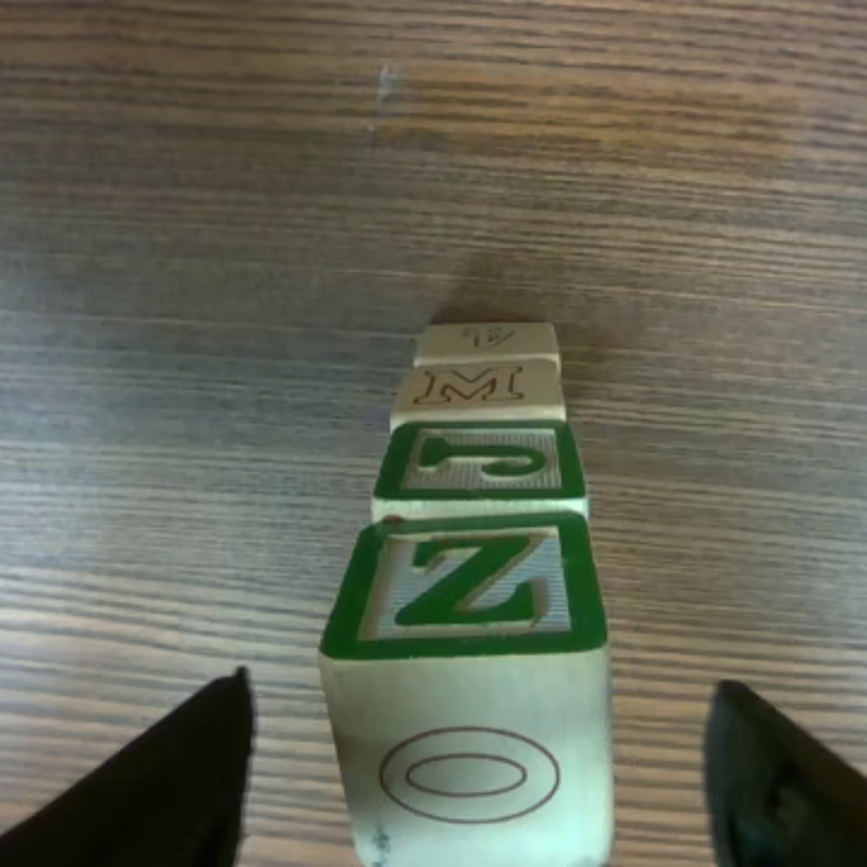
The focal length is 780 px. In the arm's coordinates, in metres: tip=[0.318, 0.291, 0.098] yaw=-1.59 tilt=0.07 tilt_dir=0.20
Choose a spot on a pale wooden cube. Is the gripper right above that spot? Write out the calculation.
Pale wooden cube: pixel (463, 641)
Going straight down, the gripper lands at: (477, 719)
Offset right in the picture ≈ -0.001 m
Offset up in the picture ≈ 0.017 m
Picture right, in the arm's axes = (cos(yaw), sin(yaw)) = (cos(-1.59), sin(-1.59)) = (-0.019, -1.000)
Picture up, in the arm's axes = (-sin(yaw), cos(yaw)) = (1.000, -0.019)
Move = offset right × picture right + offset up × picture up = -0.001 × (-0.019, -1.000) + 0.017 × (1.000, -0.019) = (0.017, 0.001) m
Target = tip + move = (0.318, 0.291) + (0.017, 0.001) = (0.335, 0.292) m
Length of the move = √(0.017² + 0.001²) = 0.017 m
Lined up (within 0.02 m)? 0.017 < 0.02, so yes
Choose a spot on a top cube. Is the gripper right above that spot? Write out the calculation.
Top cube: pixel (482, 340)
Going straight down, the gripper lands at: (477, 719)
Offset right in the picture ≈ -0.001 m
Offset up in the picture ≈ 0.025 m
Picture right, in the arm's axes = (cos(yaw), sin(yaw)) = (cos(-1.59), sin(-1.59)) = (-0.019, -1.000)
Picture up, in the arm's axes = (-sin(yaw), cos(yaw)) = (1.000, -0.019)
Move = offset right × picture right + offset up × picture up = -0.001 × (-0.019, -1.000) + 0.025 × (1.000, -0.019) = (0.025, 0.001) m
Target = tip + move = (0.318, 0.291) + (0.025, 0.001) = (0.343, 0.292) m
Length of the move = √(0.025² + 0.001²) = 0.025 m
Lined up (within 0.02 m)? 0.025 ≥ 0.02, so no
